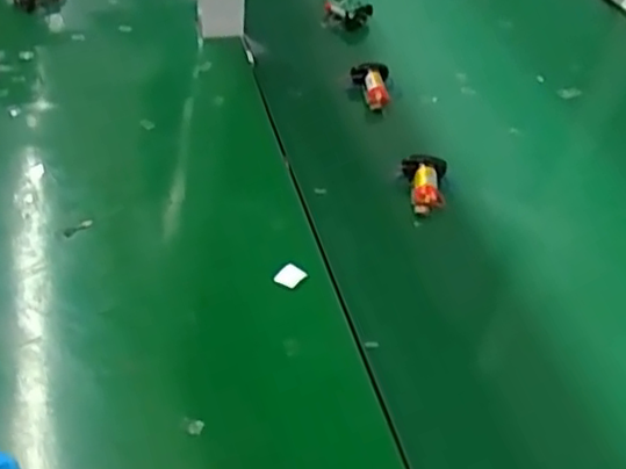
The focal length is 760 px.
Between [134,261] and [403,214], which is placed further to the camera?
[403,214]

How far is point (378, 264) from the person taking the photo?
549 mm

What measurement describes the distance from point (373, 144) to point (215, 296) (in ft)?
0.75

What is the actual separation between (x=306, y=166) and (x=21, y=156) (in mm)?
226

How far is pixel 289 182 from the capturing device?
59.7cm

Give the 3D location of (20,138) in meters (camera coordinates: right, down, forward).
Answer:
(-0.234, -0.077, 0.580)

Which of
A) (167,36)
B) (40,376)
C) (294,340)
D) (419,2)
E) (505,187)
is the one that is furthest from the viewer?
(419,2)

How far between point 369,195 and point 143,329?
22.2cm

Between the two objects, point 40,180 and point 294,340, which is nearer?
point 294,340

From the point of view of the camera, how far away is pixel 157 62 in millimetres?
683

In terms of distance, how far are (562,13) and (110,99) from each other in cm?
46.5

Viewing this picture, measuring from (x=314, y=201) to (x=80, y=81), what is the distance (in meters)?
0.24

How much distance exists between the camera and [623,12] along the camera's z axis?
0.83 meters

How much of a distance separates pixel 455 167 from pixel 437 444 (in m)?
0.25

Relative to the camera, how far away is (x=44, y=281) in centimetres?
48.0

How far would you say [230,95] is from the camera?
67.7cm

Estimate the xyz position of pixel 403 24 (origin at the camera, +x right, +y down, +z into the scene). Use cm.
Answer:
(8.9, -21.3, 78.5)

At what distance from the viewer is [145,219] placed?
1.748 feet

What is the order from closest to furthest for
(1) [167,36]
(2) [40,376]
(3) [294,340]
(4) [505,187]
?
(2) [40,376] → (3) [294,340] → (4) [505,187] → (1) [167,36]

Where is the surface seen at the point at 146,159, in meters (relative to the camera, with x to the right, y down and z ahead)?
(-0.130, -0.059, 0.581)

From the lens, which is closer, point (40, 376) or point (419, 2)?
point (40, 376)

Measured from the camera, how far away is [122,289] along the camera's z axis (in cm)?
48.5

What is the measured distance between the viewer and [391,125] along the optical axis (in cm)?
67.6
